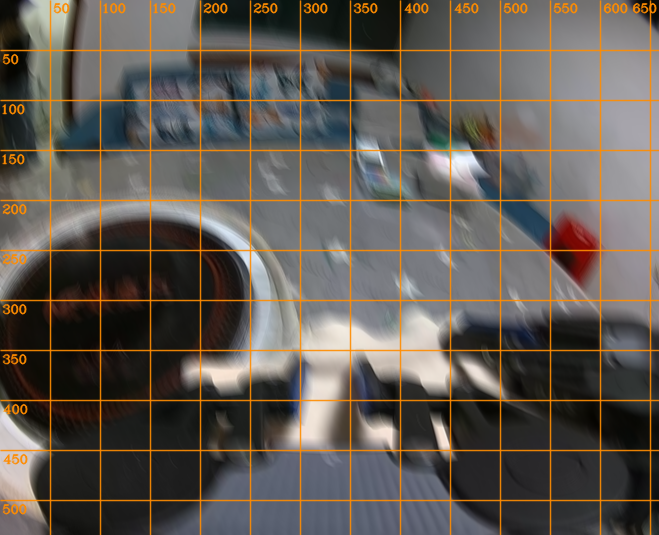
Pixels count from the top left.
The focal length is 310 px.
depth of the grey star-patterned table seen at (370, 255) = 29.0cm.
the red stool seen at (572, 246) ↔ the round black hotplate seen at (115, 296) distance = 190.4cm.
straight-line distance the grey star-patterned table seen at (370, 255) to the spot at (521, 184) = 194.7cm.
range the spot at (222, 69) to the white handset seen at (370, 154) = 157.8cm.
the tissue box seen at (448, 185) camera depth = 41.7cm.
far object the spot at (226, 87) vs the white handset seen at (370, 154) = The spot at (226, 87).
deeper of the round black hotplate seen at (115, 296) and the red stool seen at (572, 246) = The red stool.
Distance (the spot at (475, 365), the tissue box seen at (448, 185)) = 32.4cm.
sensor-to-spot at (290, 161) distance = 42.6cm.
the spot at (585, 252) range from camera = 125.3cm.
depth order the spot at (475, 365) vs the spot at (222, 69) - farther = The spot at (222, 69).
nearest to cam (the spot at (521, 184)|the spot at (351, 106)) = The spot at (521, 184).
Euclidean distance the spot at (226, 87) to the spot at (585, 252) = 224.2cm.
